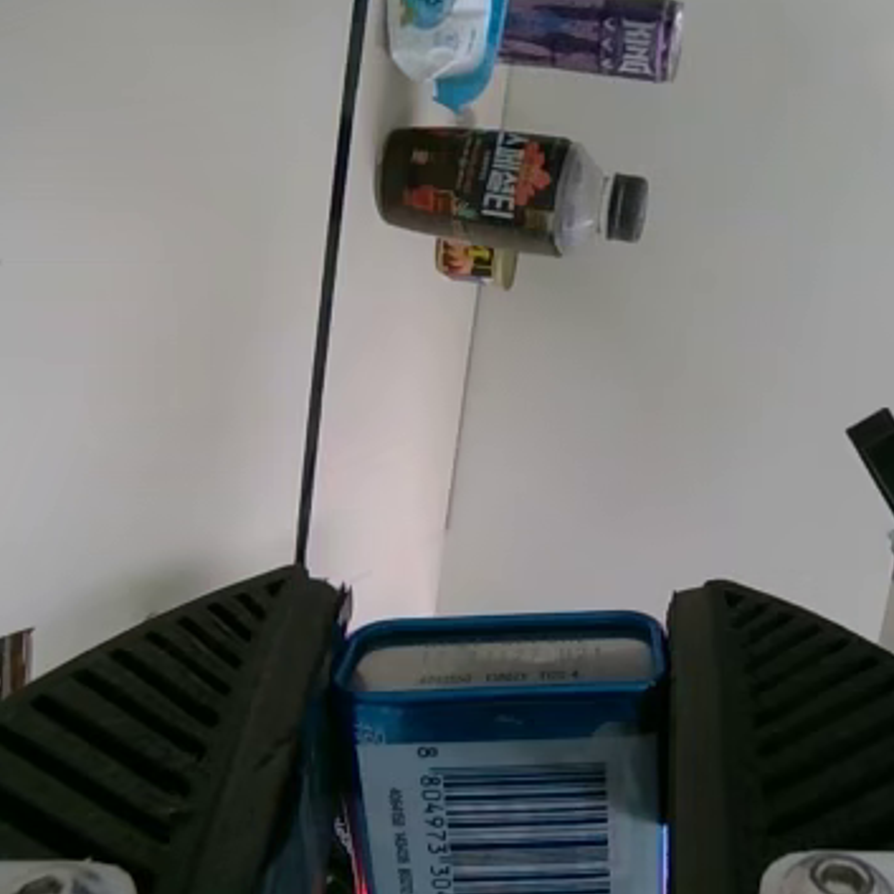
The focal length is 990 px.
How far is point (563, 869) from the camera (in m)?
0.114
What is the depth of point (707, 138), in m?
0.792
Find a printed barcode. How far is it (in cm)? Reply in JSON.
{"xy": [528, 826], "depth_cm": 11.2}
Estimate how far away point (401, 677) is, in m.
0.111
